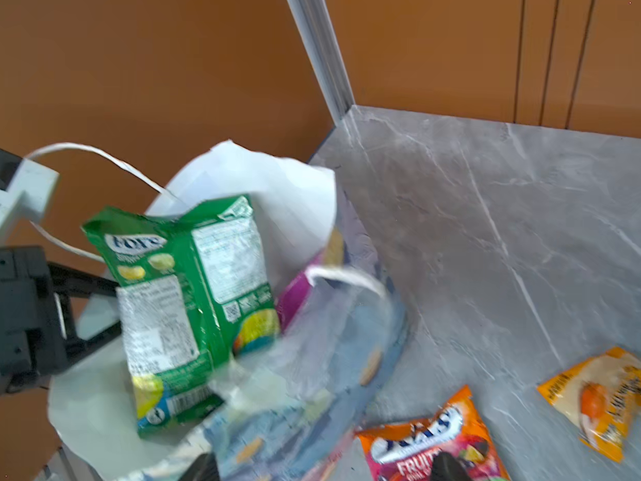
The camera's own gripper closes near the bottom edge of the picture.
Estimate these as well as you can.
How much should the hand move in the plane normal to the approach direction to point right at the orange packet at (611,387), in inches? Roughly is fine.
10 in right, then 5 in down.

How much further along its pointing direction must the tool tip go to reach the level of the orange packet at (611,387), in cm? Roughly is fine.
17 cm.

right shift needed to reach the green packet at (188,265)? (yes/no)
No.

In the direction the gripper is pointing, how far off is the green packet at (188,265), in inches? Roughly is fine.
6 in.

